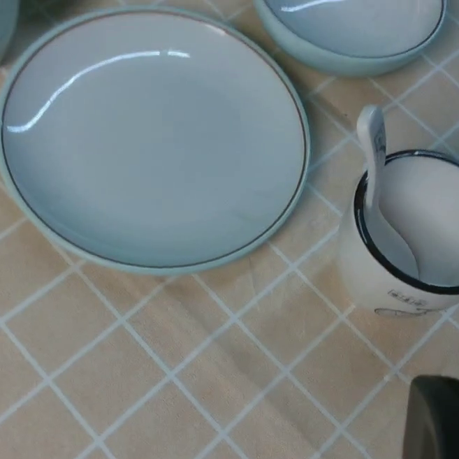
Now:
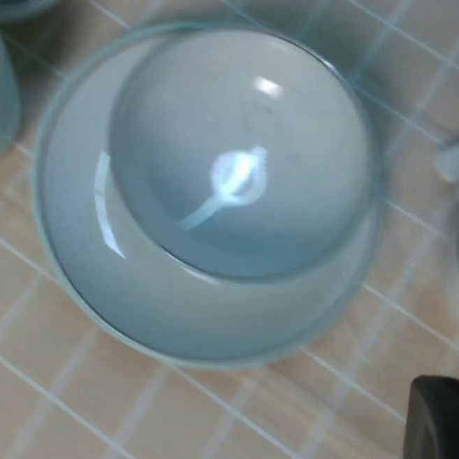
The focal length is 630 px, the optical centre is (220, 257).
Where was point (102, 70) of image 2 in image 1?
[90, 22]
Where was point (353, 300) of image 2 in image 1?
[261, 258]
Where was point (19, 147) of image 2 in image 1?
[1, 69]
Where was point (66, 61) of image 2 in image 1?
[64, 19]
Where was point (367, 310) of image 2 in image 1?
[271, 269]
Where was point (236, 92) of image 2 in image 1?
[201, 71]
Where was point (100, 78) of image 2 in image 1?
[87, 28]
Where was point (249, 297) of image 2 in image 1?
[164, 228]
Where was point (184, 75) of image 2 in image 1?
[160, 48]
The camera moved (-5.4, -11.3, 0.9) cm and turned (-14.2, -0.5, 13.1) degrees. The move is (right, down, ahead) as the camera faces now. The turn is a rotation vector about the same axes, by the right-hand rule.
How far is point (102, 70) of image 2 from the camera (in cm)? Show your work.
Same point in image 1: (90, 22)
Lens distortion: small
With the camera's turn undone = (90, 22) rotated by (14.2, 0.5, -13.1) degrees = (4, -134)
Disparity in y = -134 - 70 = -204 px
Pixels from centre = -134 - 257 = -391 px
Depth = (focal length * move down - pixels from centre * move ahead) / disparity = (630 * (-11.3) - (-391) * 0.9) / (-204) = (-7119 - (-351.9)) / (-204) = -6767.1 / (-204) = 33.2 cm
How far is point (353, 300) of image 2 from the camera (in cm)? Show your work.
Same point in image 1: (261, 258)
Lens distortion: small
With the camera's turn undone = (261, 258) rotated by (14.2, 0.5, -13.1) degrees = (249, 90)
Disparity in y = 90 - 300 = -210 px
Pixels from centre = 90 - 257 = -167 px
Depth = (focal length * move down - pixels from centre * move ahead) / disparity = (630 * (-11.3) - (-167) * 0.9) / (-210) = (-7119 - (-150.3)) / (-210) = -6968.7 / (-210) = 33.2 cm
